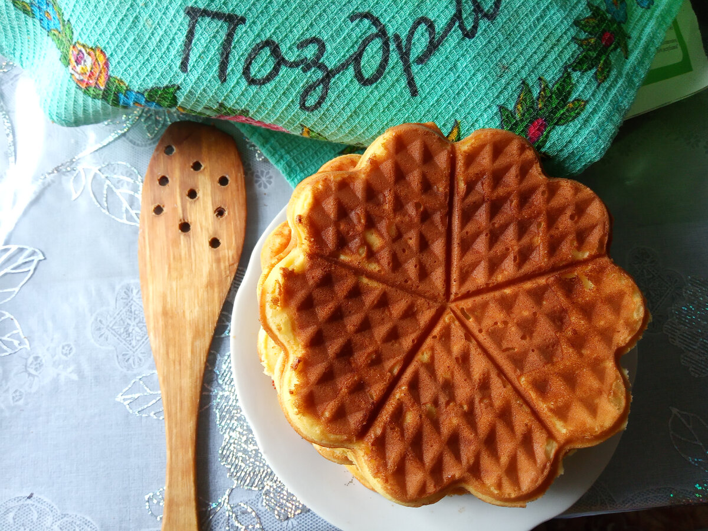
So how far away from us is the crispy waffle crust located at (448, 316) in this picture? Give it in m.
About 0.361 metres.

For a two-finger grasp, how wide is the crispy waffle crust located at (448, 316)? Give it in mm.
About 200 millimetres.

